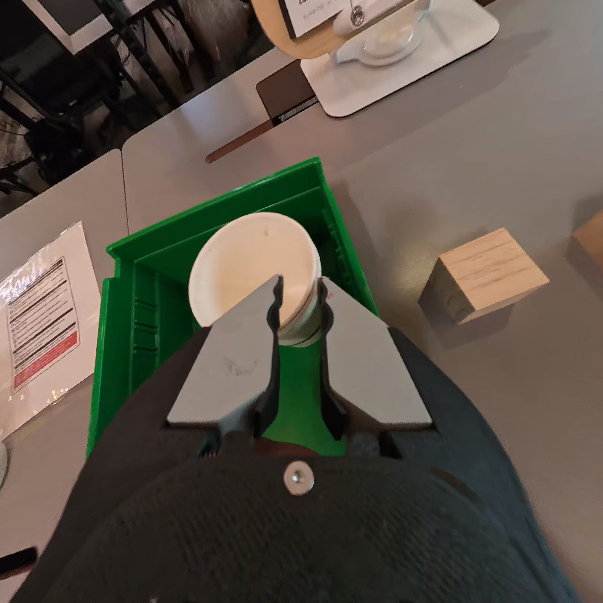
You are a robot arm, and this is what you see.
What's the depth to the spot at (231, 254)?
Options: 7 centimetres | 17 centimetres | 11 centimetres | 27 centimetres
17 centimetres
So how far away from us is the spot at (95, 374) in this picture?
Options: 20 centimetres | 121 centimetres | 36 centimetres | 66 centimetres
20 centimetres
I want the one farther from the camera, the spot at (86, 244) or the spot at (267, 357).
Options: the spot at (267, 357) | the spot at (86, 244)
the spot at (86, 244)
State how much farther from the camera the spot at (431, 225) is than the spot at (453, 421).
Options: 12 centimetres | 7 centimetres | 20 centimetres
20 centimetres
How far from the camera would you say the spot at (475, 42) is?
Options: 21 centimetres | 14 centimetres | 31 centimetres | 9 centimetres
31 centimetres
